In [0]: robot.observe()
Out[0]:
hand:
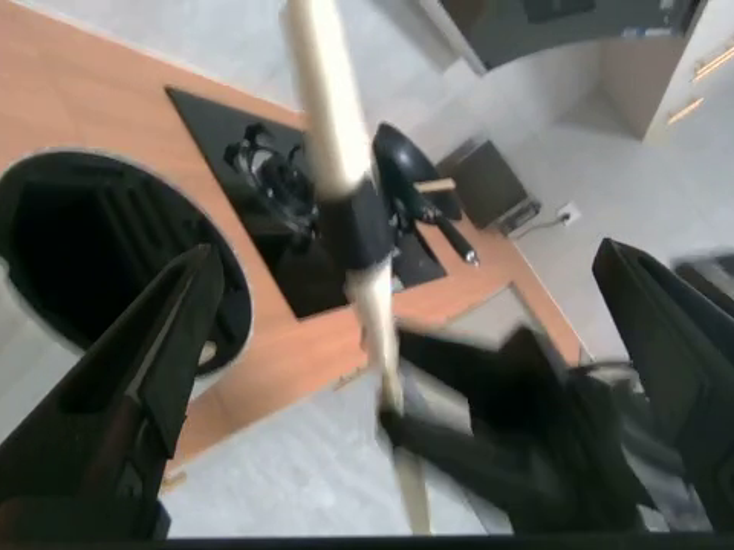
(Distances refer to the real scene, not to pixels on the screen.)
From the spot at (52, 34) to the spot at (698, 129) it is 1.69 m.
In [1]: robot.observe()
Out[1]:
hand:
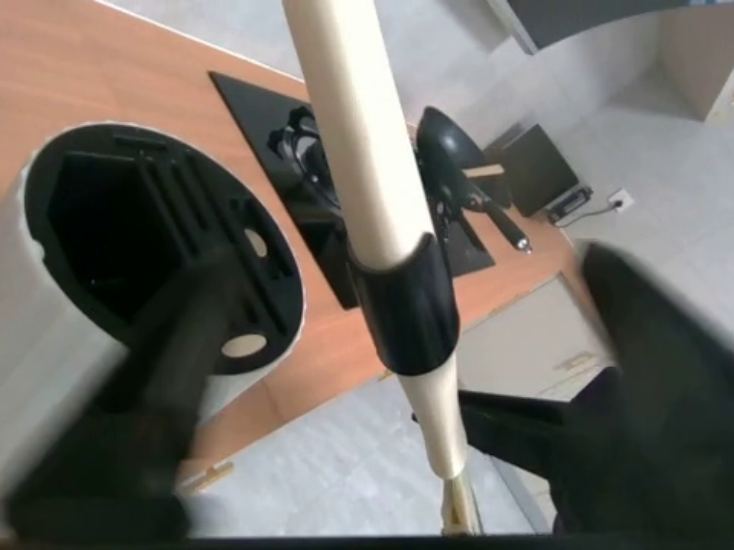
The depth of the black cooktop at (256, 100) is 0.78 m.
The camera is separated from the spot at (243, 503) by 1.27 m.
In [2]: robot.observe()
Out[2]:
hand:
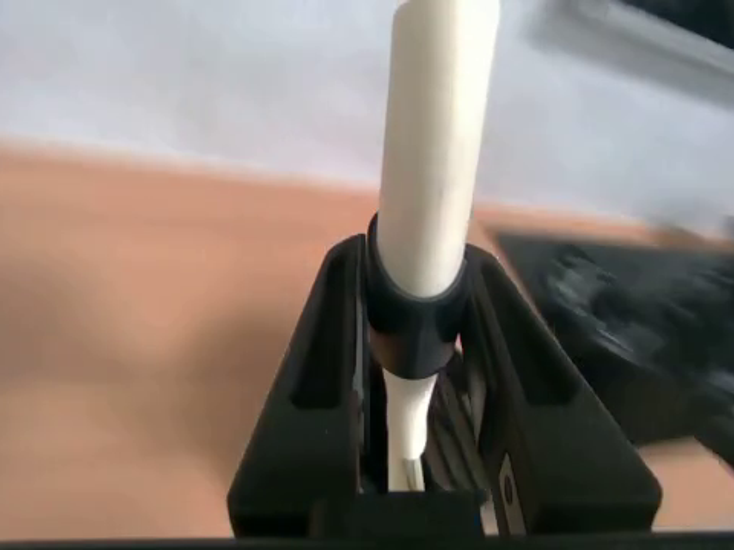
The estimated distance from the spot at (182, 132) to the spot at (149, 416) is 0.45 m.
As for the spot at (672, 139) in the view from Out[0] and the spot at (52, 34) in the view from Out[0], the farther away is the spot at (672, 139) in the view from Out[0].
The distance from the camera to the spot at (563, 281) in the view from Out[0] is 1.71 m.
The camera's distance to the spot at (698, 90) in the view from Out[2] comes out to 0.95 m.
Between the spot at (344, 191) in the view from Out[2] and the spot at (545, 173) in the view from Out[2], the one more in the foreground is the spot at (344, 191) in the view from Out[2].
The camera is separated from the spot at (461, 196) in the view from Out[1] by 0.92 m.
